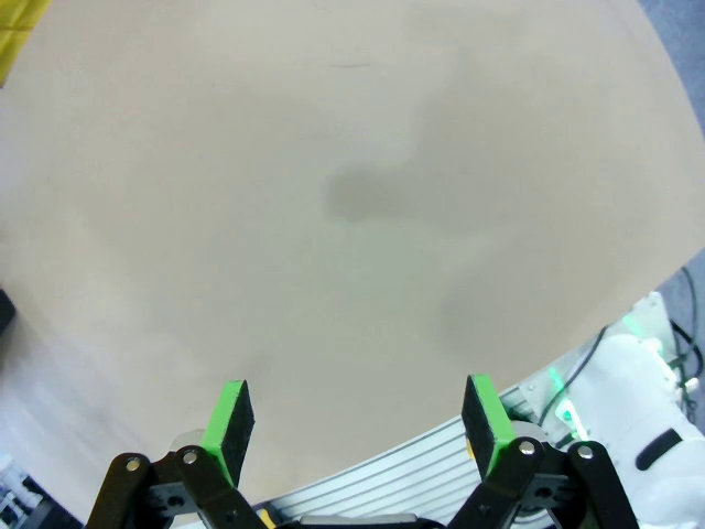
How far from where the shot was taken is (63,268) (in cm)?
35.6

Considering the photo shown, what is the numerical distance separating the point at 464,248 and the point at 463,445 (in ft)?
1.299

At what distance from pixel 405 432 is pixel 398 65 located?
34.1cm

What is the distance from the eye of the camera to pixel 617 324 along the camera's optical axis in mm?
449

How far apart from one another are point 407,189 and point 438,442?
1.424 feet

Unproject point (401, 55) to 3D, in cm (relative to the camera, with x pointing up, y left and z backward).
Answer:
(15.7, -3.6, -25.9)

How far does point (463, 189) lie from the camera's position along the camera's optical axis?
292mm

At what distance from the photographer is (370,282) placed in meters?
0.329

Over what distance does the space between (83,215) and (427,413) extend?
1.302ft

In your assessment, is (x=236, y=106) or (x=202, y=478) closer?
(x=202, y=478)

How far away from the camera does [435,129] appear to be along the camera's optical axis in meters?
0.278

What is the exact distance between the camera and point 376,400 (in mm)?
376

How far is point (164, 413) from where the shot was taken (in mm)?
418

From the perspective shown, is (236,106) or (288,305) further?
(288,305)

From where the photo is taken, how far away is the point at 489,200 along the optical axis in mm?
293

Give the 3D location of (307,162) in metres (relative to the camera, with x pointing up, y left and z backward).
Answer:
(0.084, 0.034, -0.296)

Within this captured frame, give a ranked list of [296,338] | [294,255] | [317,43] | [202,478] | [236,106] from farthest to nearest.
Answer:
[296,338] → [294,255] → [236,106] → [317,43] → [202,478]

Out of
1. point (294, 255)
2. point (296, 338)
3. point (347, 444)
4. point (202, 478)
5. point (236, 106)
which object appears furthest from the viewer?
point (347, 444)

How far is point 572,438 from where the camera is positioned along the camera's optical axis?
0.478 metres

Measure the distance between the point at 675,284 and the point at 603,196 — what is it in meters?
0.299

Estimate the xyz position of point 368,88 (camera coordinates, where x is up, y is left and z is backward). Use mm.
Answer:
(134, -12, -271)

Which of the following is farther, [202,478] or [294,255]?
[294,255]

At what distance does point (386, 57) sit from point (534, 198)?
156 millimetres
